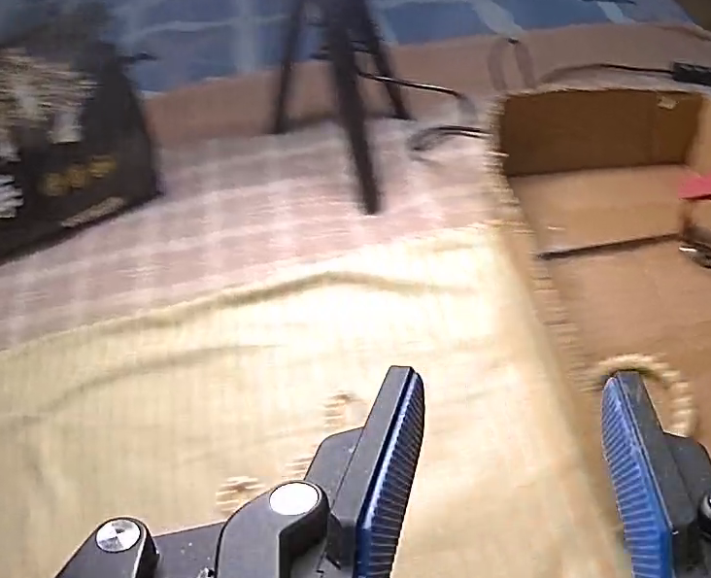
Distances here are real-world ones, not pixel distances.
The distance separating the spot at 617,109 and the spot at 97,386 is roughly 37 centimeters.
Going straight from the spot at 317,68 to the spot at 193,124 covers 13 centimeters.
Between the spot at 363,183 and the spot at 97,386, the one closer to the camera is the spot at 97,386.
